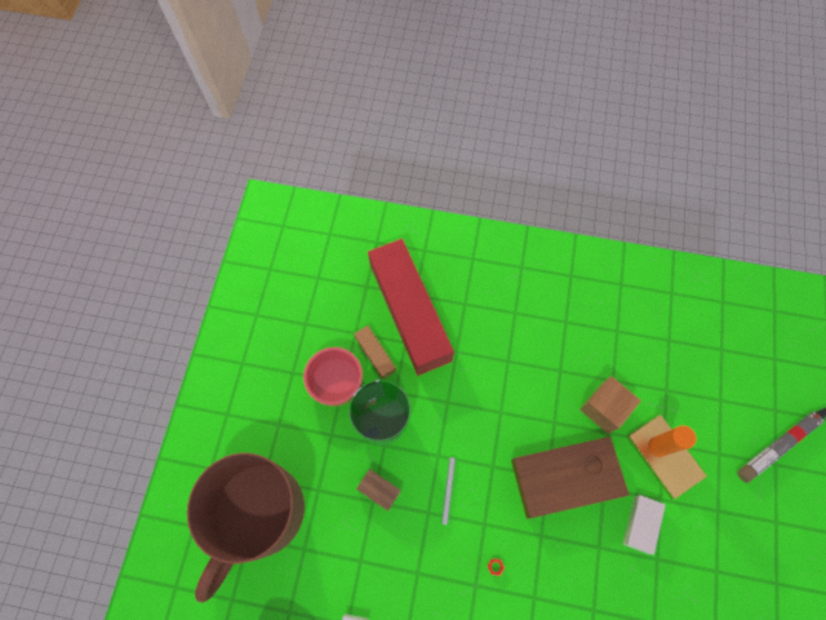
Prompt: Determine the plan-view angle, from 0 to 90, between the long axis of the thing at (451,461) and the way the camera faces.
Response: 9 degrees.

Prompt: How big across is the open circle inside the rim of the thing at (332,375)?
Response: 50 mm.

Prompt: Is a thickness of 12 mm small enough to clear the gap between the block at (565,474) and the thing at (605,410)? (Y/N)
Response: N.

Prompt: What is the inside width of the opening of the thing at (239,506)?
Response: 83 mm.

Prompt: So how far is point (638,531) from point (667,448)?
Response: 79 mm.

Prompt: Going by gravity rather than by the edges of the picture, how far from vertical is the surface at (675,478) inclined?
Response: 90 degrees.

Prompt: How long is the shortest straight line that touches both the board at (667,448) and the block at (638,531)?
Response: 13 mm.

